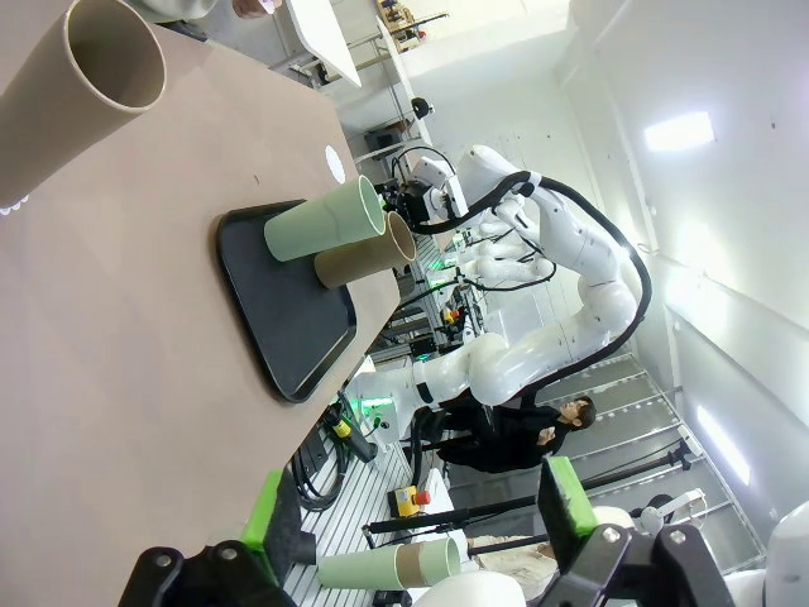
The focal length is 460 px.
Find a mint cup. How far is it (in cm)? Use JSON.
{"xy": [346, 215], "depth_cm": 58.3}
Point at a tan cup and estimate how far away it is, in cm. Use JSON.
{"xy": [344, 264], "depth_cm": 74.5}
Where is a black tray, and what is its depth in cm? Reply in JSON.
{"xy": [298, 321], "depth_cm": 66.2}
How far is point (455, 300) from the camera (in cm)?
288.7
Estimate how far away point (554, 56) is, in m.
3.945
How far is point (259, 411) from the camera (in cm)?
50.9
